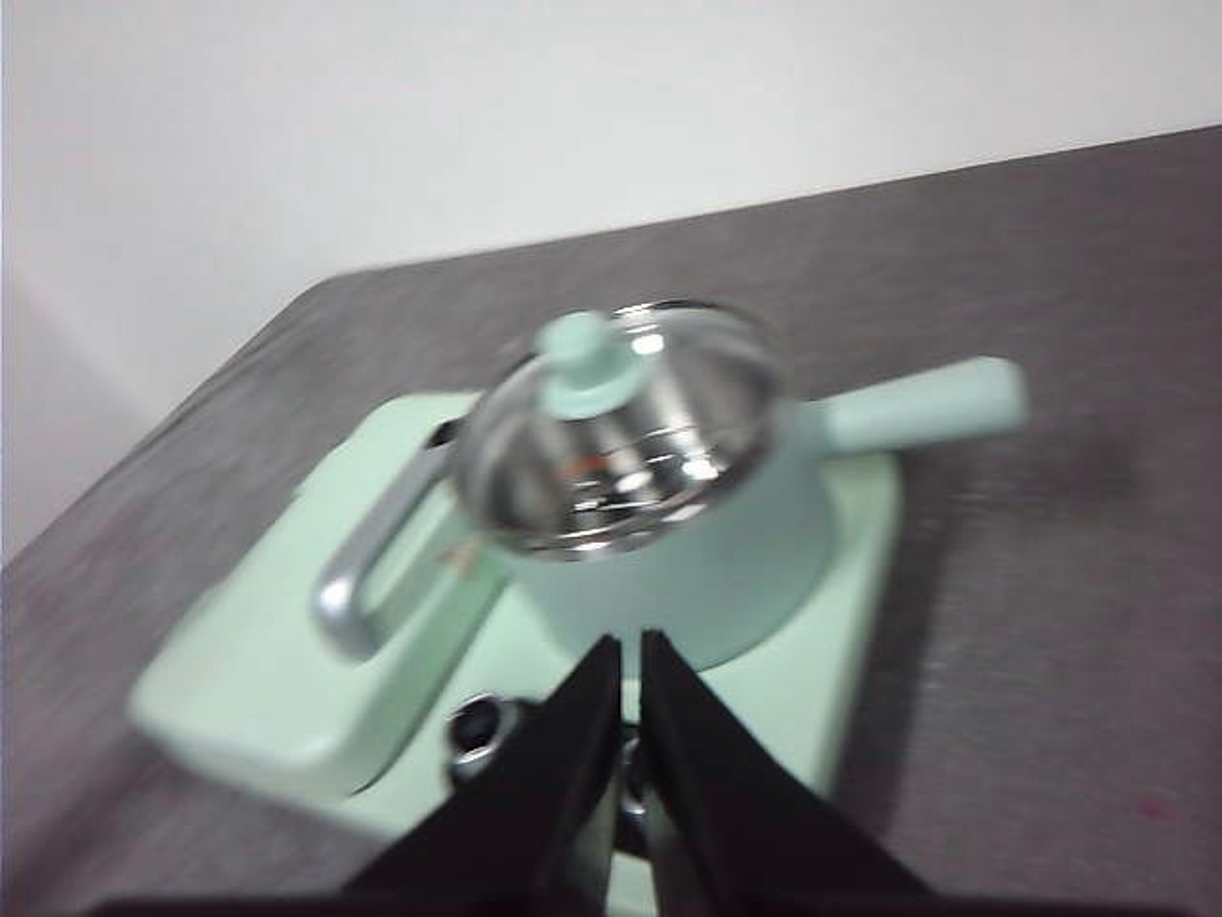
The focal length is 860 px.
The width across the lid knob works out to 3.7 centimetres.
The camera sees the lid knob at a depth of 33.9 centimetres.
